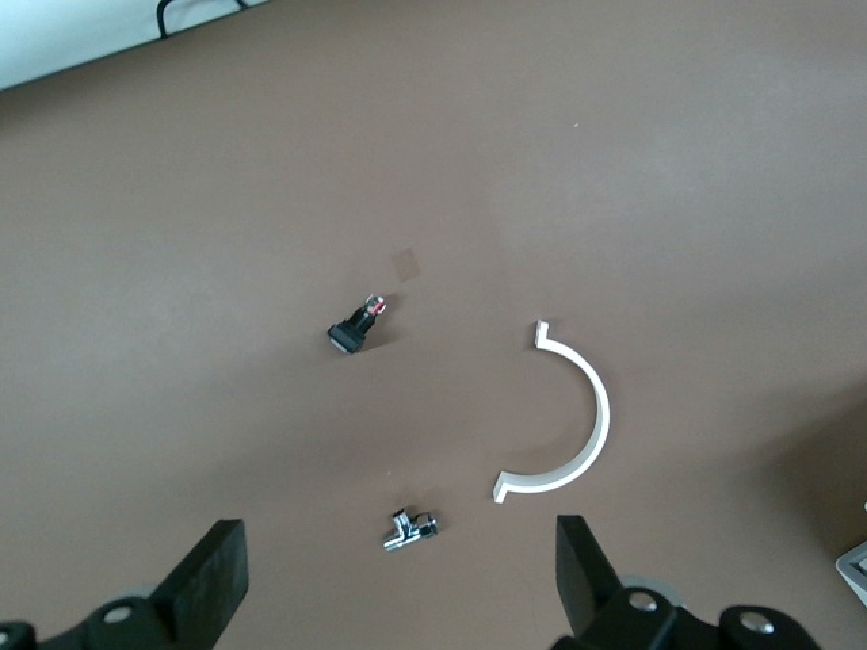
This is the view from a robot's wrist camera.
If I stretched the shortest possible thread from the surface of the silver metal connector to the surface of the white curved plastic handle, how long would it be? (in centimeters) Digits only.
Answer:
7.1
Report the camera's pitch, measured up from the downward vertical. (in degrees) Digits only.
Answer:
8
